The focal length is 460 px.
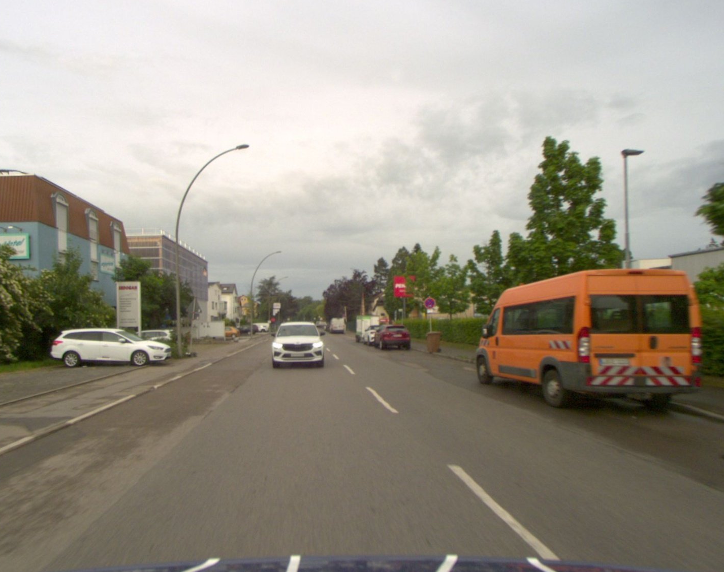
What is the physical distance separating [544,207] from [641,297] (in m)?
11.2

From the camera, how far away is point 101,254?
33.8 meters

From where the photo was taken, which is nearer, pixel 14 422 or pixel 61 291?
pixel 14 422

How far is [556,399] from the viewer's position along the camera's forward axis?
29.4ft

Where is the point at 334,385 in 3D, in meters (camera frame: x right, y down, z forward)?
(-0.84, 2.73, 12.38)

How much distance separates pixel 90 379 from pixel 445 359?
50.8ft

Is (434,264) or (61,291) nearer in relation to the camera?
(61,291)

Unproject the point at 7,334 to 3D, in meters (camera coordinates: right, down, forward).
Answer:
(-13.85, 1.83, 16.11)

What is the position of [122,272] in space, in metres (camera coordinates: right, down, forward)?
(-17.48, -0.98, 31.59)

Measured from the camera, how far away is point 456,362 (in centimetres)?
2102

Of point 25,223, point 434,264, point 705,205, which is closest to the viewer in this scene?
point 705,205

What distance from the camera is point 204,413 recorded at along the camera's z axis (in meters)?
8.41

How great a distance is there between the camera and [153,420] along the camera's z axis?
25.4 ft

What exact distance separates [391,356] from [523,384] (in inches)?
602

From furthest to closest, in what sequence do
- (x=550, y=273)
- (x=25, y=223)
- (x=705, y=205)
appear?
1. (x=25, y=223)
2. (x=550, y=273)
3. (x=705, y=205)

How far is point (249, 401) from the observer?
9719 millimetres

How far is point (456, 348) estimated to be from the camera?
94.4 feet

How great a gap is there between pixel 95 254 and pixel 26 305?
18236mm

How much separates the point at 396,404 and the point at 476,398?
7.71 feet

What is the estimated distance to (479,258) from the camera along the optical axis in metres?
26.2

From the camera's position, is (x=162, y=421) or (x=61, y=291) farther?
(x=61, y=291)

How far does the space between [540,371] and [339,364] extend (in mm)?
10191

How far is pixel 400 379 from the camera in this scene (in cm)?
1423
